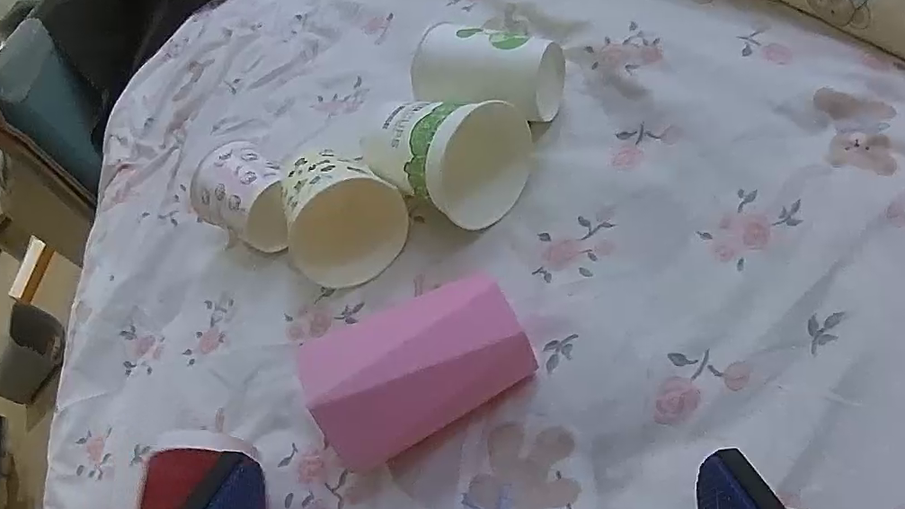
(1) Planning a pinch grasp on the white cup near x=465, y=159: how wide is it?
a. 3.2 centimeters b. 5.9 centimeters
Solution: b
(2) Can you tell how far the white cup near x=465, y=159 is from the camera?
a. 60.6 centimeters b. 28.3 centimeters c. 13.2 centimeters
Solution: b
(3) What's the depth of the pink-print paper cup near x=235, y=191 in this frame?
a. 32.9 centimeters b. 10.4 centimeters c. 5.9 centimeters d. 18.5 centimeters
Solution: a
(4) Along whichever side is longest, how long is the white cup near x=465, y=159?
a. 8.7 centimeters b. 6.2 centimeters
Solution: a
